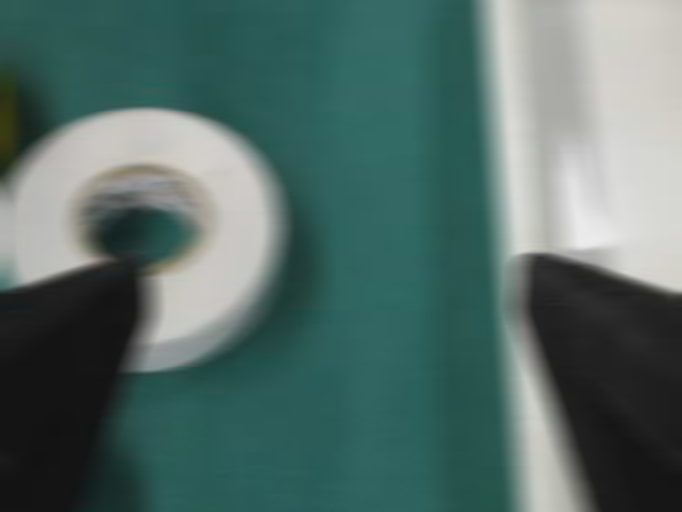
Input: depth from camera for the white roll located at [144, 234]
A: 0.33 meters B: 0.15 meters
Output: A: 0.33 meters
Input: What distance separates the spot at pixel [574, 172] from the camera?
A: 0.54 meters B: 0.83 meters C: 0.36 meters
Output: C: 0.36 meters
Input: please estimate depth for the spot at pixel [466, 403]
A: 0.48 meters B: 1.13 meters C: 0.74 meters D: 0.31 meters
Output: D: 0.31 meters
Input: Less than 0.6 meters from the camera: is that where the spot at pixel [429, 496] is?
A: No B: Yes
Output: B: Yes
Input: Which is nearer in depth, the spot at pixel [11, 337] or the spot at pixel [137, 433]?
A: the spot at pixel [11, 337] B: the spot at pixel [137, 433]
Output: A: the spot at pixel [11, 337]
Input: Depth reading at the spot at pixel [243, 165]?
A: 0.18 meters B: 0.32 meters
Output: B: 0.32 meters
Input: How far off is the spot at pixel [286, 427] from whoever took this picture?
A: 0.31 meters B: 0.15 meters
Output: A: 0.31 meters
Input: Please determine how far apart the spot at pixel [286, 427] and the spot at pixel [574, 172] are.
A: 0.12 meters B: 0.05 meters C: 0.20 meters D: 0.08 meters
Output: A: 0.12 meters
